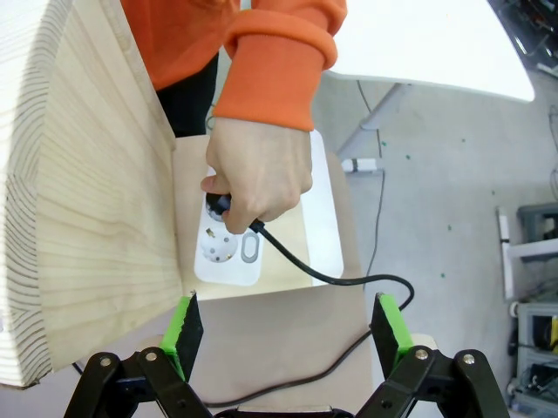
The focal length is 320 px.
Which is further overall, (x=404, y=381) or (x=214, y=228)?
(x=214, y=228)

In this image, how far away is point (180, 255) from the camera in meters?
0.364

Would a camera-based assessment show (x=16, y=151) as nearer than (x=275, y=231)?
Yes

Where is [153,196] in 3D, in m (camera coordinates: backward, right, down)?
(-0.268, -0.113, -0.017)

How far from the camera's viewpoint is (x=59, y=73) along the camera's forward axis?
9.4 centimetres

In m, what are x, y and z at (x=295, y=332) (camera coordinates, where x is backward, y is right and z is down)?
(-0.395, 0.021, 0.153)

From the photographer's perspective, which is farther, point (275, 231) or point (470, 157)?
point (470, 157)

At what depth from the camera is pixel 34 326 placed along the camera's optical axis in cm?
7.2

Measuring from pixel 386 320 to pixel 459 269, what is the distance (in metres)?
1.582

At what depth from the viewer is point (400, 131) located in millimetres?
1500

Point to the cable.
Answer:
(331, 279)

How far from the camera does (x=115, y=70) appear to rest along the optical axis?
16.2cm

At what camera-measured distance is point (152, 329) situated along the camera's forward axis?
37.2 centimetres

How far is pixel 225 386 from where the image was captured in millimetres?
372

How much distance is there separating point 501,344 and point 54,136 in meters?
1.995

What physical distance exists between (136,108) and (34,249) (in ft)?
0.548

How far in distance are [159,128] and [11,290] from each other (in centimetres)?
27.5

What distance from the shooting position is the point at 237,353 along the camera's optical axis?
0.382 meters
